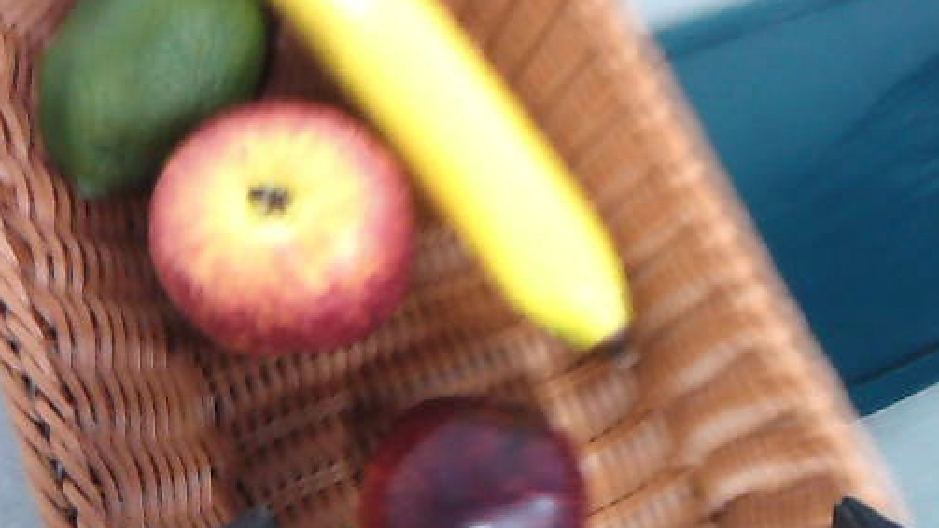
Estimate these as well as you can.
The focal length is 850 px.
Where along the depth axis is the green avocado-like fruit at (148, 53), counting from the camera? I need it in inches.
9.5 in.
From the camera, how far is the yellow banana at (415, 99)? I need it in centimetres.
25.8 cm.
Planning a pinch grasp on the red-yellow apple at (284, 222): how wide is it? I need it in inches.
2.7 in.
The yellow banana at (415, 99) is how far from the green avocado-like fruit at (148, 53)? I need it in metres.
0.075 m.
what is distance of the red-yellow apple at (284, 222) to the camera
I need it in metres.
0.218 m.
